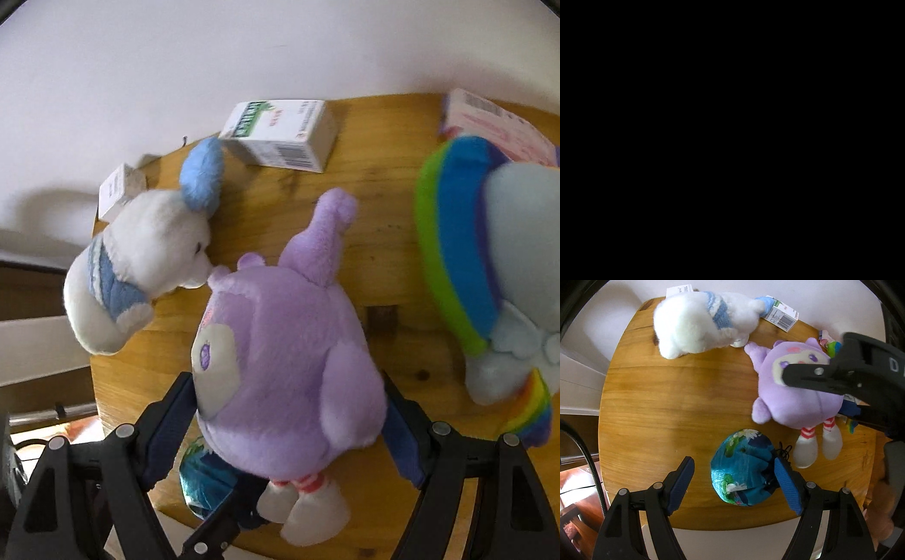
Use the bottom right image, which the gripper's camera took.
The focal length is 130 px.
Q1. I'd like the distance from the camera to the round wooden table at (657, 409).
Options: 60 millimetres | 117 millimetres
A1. 117 millimetres

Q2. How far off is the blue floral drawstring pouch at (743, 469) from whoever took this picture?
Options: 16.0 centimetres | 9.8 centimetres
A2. 9.8 centimetres

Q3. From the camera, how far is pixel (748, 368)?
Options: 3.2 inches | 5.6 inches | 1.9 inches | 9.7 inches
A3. 5.6 inches

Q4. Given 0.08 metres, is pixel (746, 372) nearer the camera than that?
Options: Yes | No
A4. No

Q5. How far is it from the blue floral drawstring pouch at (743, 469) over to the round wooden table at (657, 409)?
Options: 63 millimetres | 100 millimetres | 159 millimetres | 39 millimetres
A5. 100 millimetres

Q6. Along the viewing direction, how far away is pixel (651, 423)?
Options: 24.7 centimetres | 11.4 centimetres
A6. 11.4 centimetres

